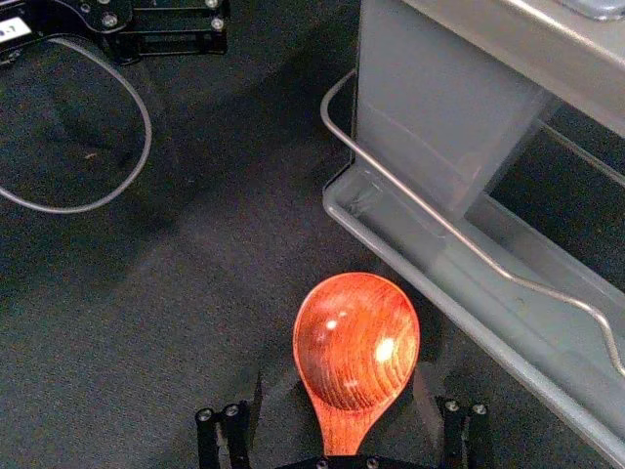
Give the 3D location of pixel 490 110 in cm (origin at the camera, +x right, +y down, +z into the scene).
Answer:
(5.3, -3.7, 11.3)

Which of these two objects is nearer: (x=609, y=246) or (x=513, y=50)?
(x=513, y=50)

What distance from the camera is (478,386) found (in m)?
0.198

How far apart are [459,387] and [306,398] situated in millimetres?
80

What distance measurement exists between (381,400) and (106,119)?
0.835ft

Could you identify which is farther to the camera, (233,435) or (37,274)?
(37,274)

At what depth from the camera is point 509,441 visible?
191 millimetres

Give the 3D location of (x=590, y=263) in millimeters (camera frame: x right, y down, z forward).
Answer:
(157, 16, 214)

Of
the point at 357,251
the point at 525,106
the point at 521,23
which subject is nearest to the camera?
the point at 521,23

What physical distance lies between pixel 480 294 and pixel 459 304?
0.045 ft

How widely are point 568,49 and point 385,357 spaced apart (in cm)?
14.8

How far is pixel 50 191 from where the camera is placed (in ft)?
0.824

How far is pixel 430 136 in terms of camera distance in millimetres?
145

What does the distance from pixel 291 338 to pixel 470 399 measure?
98 millimetres

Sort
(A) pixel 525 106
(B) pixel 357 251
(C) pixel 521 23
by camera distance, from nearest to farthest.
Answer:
(C) pixel 521 23 → (A) pixel 525 106 → (B) pixel 357 251

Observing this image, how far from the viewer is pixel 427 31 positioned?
4.36 inches

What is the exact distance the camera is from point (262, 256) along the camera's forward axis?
228 mm

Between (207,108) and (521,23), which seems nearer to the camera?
(521,23)

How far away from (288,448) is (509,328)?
0.126 meters

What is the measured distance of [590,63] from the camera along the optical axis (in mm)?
75

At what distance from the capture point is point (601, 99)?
0.078m

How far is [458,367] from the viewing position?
0.660ft

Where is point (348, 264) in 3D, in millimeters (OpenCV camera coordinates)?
(21, 17, 222)
